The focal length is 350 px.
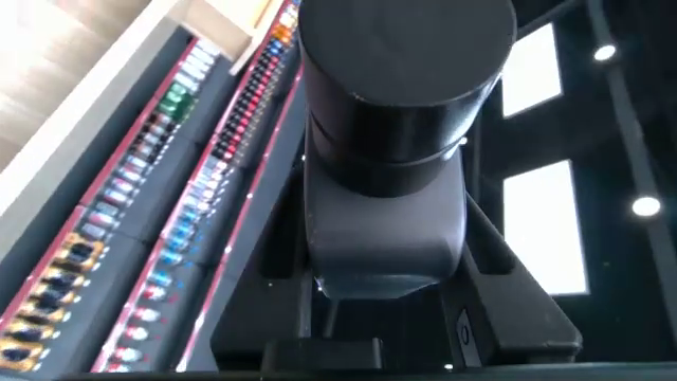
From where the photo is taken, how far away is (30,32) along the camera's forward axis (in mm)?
595

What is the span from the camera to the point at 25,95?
56.9 centimetres

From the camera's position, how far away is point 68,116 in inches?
18.12

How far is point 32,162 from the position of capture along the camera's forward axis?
421mm

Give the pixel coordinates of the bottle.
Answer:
[182,229]

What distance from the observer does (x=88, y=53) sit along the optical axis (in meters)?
0.646

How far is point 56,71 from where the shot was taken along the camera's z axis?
60.6 cm
